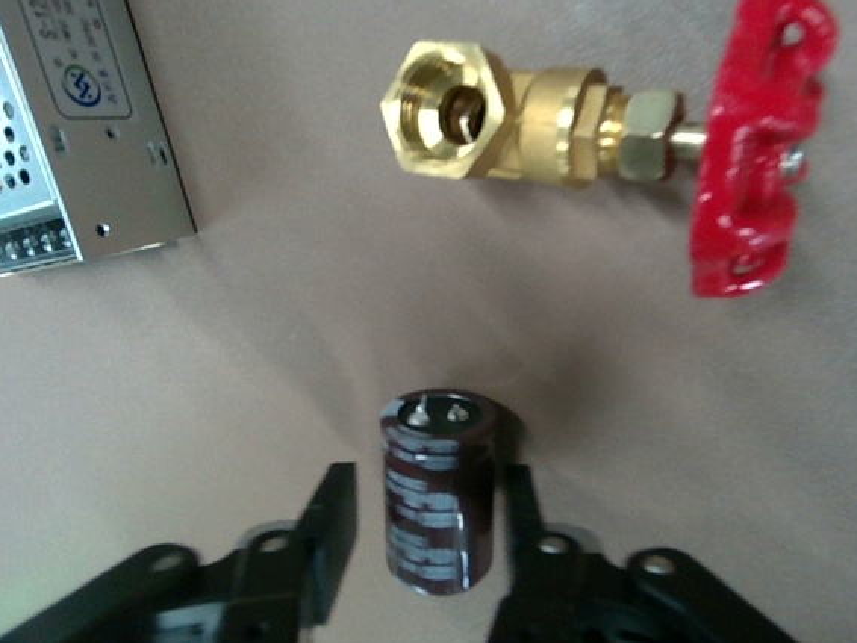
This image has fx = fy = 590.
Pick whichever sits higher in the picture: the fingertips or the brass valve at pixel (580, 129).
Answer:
The brass valve at pixel (580, 129) is higher in the picture.
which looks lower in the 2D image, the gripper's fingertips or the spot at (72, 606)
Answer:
In the 2D image, the spot at (72, 606) appears lower than the gripper's fingertips.
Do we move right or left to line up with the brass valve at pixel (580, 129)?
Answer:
The answer is right.
